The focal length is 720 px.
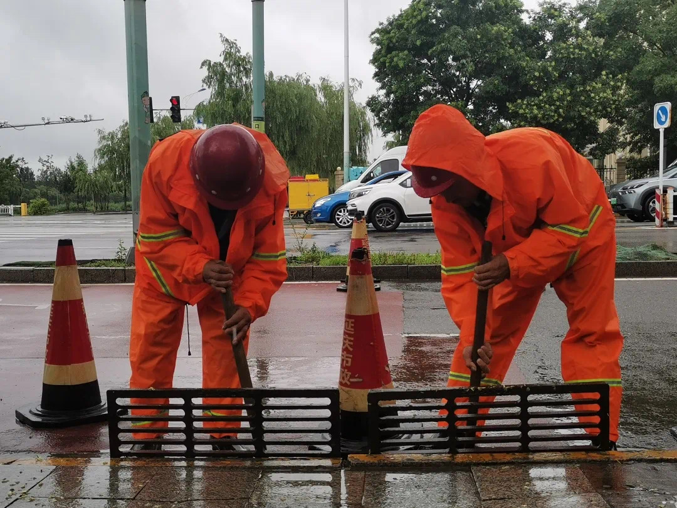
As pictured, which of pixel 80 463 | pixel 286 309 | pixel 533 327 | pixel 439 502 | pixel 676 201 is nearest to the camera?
pixel 439 502

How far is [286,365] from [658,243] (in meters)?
9.10

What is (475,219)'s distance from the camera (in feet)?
10.6

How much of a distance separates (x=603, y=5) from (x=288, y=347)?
26.1 meters

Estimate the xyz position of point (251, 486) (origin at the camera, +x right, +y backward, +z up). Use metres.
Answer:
(-0.33, -2.71, -0.87)

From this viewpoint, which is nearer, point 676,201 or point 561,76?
point 676,201

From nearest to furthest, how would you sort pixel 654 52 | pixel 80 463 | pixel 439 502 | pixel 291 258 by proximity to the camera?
pixel 439 502, pixel 80 463, pixel 291 258, pixel 654 52

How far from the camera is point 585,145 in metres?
29.7

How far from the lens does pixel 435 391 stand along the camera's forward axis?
3.05m

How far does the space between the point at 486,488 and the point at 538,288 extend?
103 centimetres

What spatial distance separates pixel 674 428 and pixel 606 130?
28577 mm

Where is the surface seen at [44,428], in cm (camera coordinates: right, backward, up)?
(-157, -385, -93)

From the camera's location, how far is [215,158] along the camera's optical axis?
9.72 ft

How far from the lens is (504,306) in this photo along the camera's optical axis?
331cm

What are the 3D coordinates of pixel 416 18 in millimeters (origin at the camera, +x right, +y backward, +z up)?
(2956, -27375, 8915)

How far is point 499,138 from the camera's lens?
3109 millimetres

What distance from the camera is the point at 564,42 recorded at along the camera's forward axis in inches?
1095

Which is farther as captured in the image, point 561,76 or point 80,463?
point 561,76

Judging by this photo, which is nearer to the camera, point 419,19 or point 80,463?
point 80,463

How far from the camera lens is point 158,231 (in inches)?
128

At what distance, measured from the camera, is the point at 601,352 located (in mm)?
3184

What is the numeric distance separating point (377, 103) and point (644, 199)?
1370 cm

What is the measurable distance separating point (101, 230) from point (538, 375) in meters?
19.6
